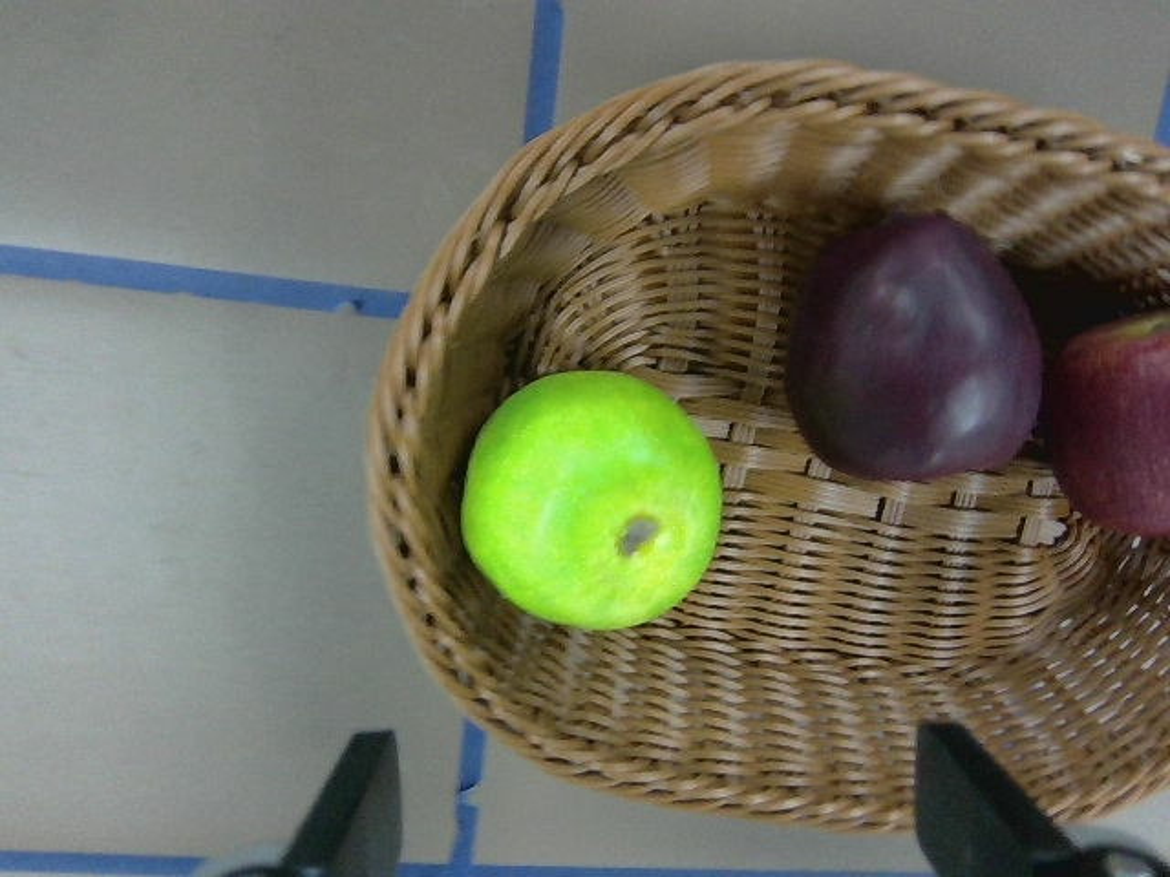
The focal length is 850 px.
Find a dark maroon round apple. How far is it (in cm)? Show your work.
Pixel: (916, 342)
Edges: (914, 216), (914, 477)
Apparent span = 477 - 216 = 261 px
Physical span ≈ 7.8 cm
Distance = focal length × physical span / apparent span = 850 × 7.8 / 261 = 25.4 cm
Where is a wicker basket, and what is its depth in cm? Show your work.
Pixel: (644, 242)
Edges: (768, 64), (768, 817)
Apparent span = 817 - 64 = 753 px
Physical span ≈ 24.0 cm
Distance = focal length × physical span / apparent span = 850 × 24.0 / 753 = 27.1 cm
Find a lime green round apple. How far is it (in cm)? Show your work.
Pixel: (595, 488)
Edges: (573, 626), (613, 373)
Apparent span = √((613 - 573)² + (626 - 373)²) = 256 px
Physical span ≈ 7.9 cm
Distance = focal length × physical span / apparent span = 850 × 7.9 / 256 = 26.2 cm
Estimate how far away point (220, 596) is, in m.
0.324
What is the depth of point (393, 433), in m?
0.243
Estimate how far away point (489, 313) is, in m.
0.261
